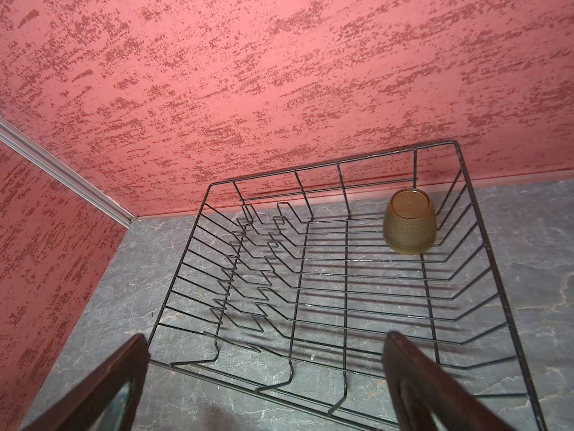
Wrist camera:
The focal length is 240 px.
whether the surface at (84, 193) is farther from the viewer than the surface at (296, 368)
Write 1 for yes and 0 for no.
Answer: 1
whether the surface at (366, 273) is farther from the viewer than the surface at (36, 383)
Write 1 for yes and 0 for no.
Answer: 0
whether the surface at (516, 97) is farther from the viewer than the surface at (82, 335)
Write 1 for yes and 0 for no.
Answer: 0
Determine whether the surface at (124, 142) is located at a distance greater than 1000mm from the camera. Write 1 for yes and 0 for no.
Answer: 0
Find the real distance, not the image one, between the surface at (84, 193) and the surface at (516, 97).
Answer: approx 987mm
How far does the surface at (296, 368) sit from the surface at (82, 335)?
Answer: 581mm or so.
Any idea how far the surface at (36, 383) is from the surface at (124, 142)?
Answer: roughly 637mm
